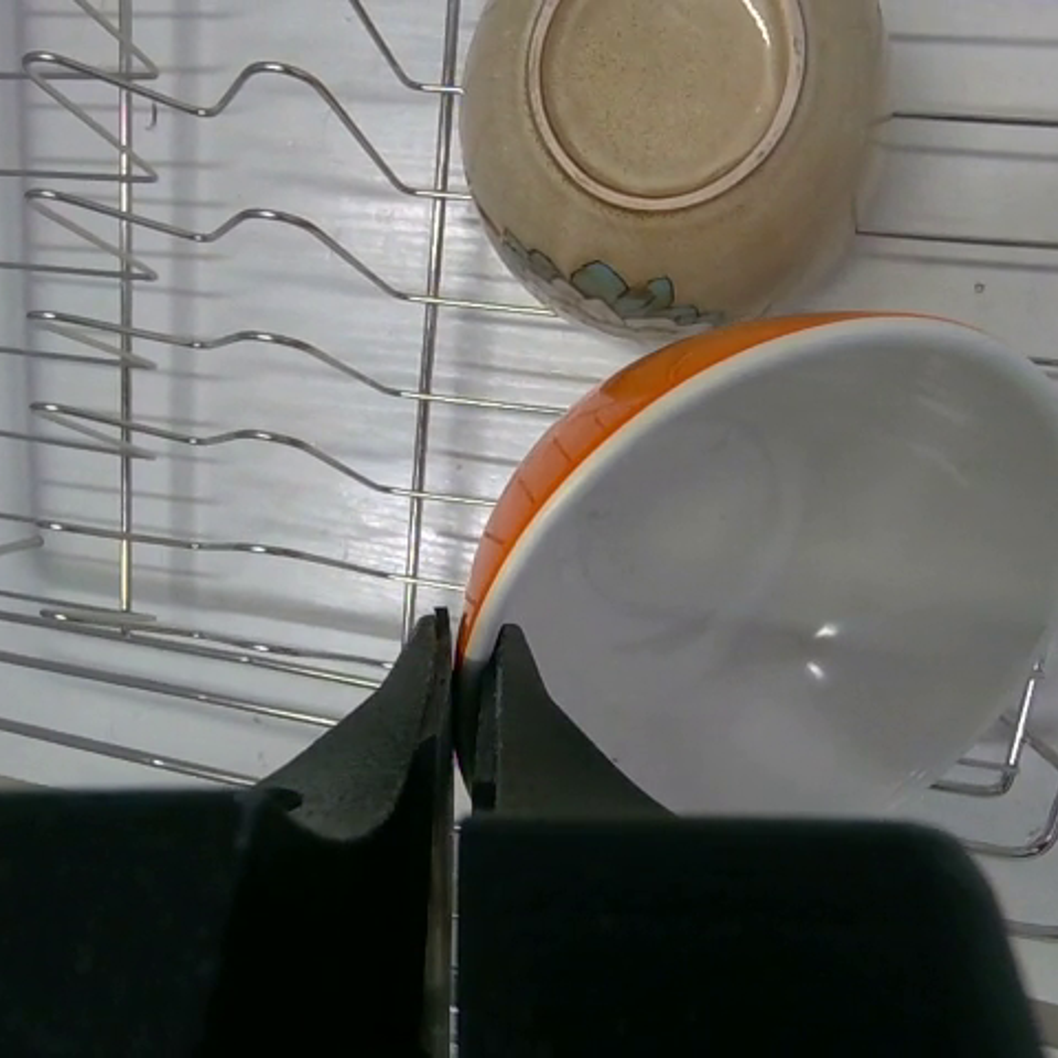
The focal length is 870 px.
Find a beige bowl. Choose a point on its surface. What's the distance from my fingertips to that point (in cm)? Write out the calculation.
Where the fingertips would meet: pixel (478, 637), depth ≈ 14.9 cm
Beige bowl: pixel (664, 153), depth ≈ 18.4 cm
Forward = object depth − fingertip depth = 18.4 − 14.9 = 3.5 cm
Right of the fingertips ≈ 3.9 cm
Down from the fingertips ≈ -10.0 cm
Straight-line distance = √(forward² + right² + down²) = √(3.5² + 3.9² + (-10.0)²) = 11.3 cm
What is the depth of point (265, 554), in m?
0.326
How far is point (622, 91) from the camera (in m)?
0.183
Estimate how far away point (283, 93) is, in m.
0.289
